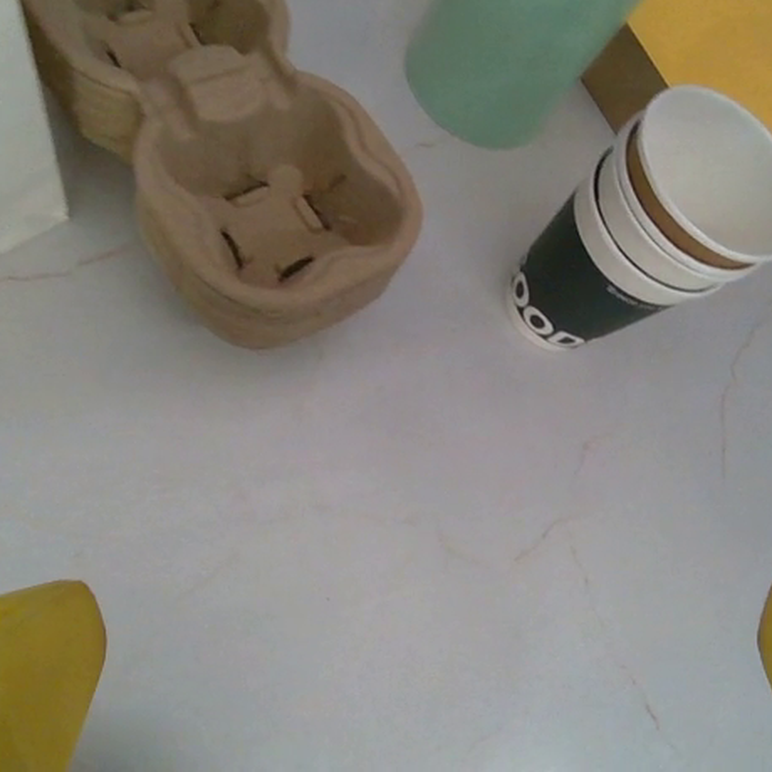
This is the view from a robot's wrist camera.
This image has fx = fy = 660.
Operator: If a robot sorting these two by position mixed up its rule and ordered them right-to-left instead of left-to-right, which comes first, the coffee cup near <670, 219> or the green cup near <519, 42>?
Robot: the coffee cup
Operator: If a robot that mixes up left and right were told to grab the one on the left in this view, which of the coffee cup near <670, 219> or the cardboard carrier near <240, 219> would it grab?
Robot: the coffee cup
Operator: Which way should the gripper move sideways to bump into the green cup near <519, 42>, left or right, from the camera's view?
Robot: right
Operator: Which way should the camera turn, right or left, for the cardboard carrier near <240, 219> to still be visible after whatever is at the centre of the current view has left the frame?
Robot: left
